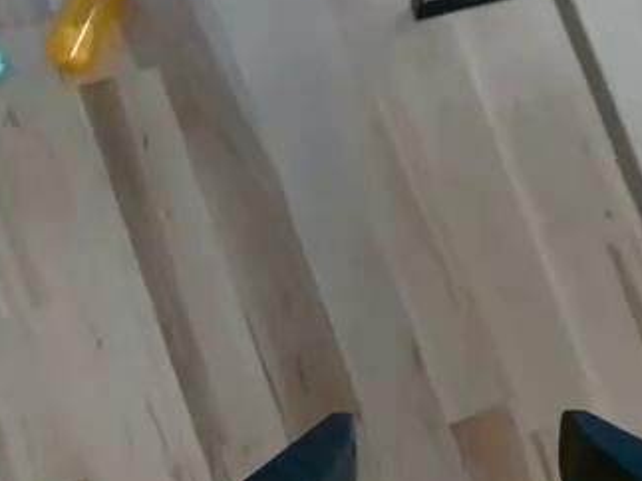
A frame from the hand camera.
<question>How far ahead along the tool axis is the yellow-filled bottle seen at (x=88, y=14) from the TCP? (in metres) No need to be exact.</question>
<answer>0.29m</answer>
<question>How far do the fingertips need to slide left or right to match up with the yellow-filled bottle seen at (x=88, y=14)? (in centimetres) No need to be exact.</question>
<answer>Left: 18cm</answer>
